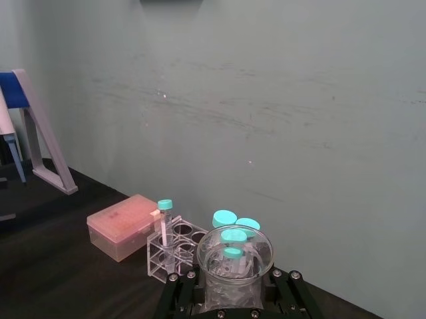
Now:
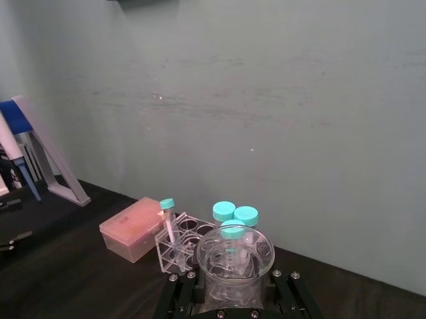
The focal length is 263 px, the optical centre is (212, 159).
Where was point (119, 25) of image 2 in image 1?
[134, 17]
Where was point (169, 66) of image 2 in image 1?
[179, 65]
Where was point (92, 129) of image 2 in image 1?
[87, 117]
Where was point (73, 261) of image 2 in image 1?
[53, 252]
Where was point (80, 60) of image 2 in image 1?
[87, 45]
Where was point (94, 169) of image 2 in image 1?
[82, 158]
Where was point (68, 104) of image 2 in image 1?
[66, 87]
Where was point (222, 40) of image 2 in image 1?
[237, 49]
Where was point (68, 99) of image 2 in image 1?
[67, 82]
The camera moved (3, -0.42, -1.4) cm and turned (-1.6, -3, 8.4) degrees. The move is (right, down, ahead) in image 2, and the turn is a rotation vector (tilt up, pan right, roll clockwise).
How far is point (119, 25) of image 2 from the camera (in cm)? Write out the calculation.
Match in image 1: (134, 17)
Lens distortion: small
Corrected for the turn = (134, 17) rotated by (1.6, 3, -8.4) degrees = (127, 22)
Disparity in x = 127 - 119 = 8 px, too small to triangulate
Depth ≈ 85.8 cm
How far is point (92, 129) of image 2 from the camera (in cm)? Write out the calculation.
Match in image 1: (87, 117)
Lens distortion: small
Corrected for the turn = (87, 117) rotated by (1.6, 3, -8.4) degrees = (98, 128)
Disparity in x = 98 - 92 = 6 px, too small to triangulate
Depth ≈ 114.8 cm
